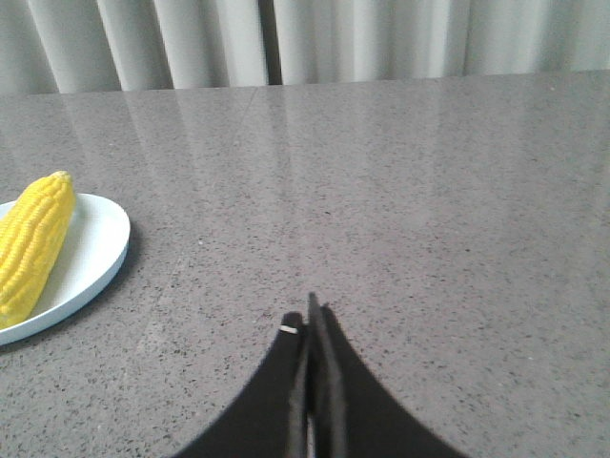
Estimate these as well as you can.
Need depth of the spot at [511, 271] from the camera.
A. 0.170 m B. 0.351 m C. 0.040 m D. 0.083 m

B.

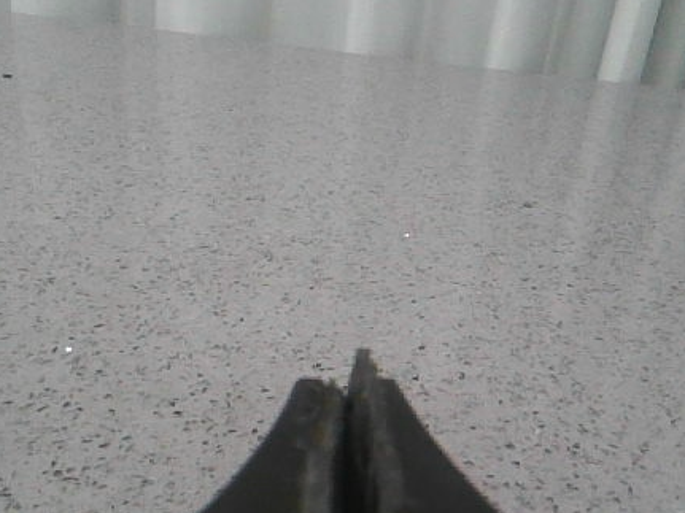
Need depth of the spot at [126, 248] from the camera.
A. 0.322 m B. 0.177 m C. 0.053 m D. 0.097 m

A.

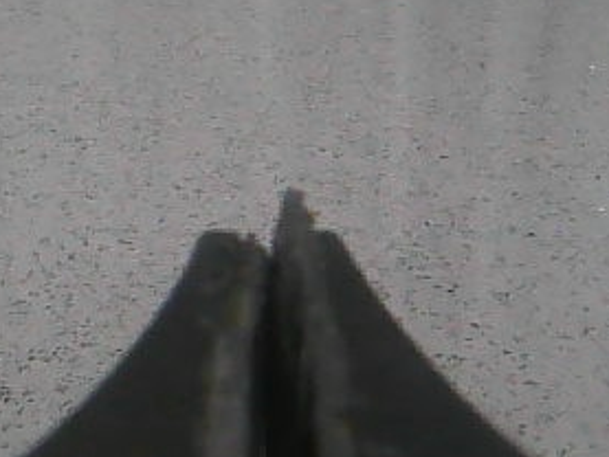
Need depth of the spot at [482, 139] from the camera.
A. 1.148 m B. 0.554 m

B.

